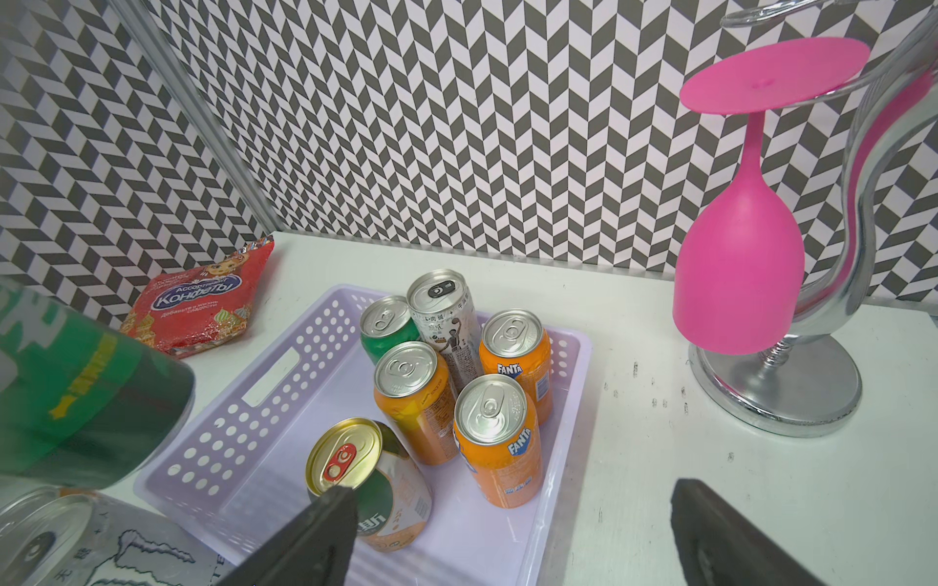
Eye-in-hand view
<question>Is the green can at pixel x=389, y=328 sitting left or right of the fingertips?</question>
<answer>left</answer>
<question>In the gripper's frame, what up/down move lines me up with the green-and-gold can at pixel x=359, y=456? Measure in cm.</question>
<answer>10.4 centimetres down</answer>
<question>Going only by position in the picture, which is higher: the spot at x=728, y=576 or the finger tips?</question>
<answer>the finger tips</answer>
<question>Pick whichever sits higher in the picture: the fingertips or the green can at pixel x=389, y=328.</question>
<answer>the green can at pixel x=389, y=328</answer>
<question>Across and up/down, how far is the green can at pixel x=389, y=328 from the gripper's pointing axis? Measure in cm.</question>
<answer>10.2 centimetres left, 6.9 centimetres down</answer>
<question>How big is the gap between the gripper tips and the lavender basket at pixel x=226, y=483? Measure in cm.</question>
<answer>about 38.8 centimetres</answer>
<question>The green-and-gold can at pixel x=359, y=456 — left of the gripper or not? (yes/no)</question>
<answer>yes</answer>
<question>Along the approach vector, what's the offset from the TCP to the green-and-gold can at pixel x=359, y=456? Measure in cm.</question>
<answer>about 9.9 centimetres</answer>
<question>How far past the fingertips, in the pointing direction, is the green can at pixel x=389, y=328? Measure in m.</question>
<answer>about 0.206 metres</answer>
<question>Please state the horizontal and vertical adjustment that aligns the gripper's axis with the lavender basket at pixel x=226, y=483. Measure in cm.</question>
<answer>28.0 centimetres left, 21.5 centimetres down</answer>
